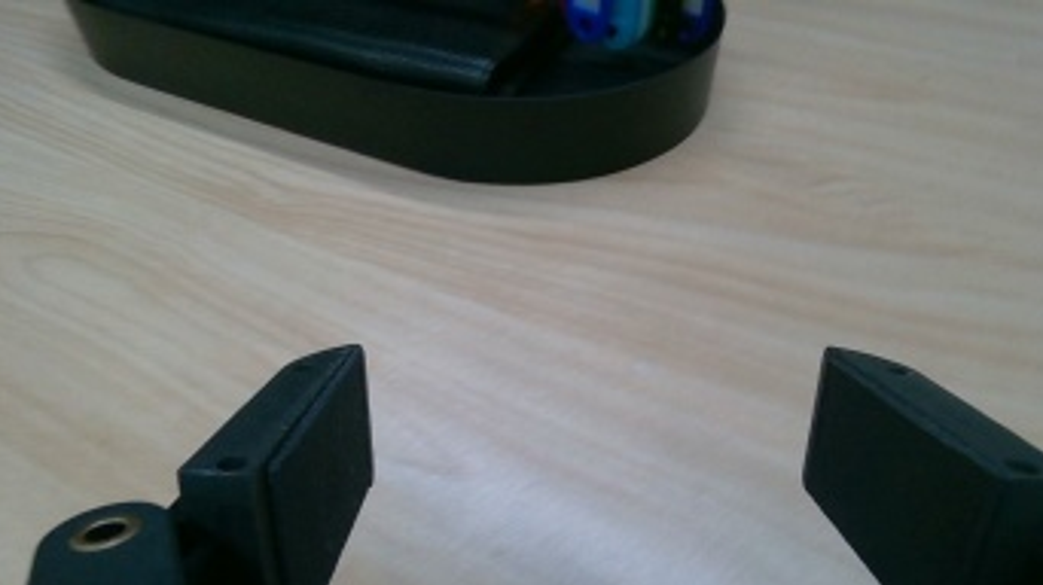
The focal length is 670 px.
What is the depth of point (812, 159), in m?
0.23
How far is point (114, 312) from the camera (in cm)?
17.8
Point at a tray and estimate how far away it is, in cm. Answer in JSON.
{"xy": [501, 144], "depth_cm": 20.8}
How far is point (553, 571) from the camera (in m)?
0.13
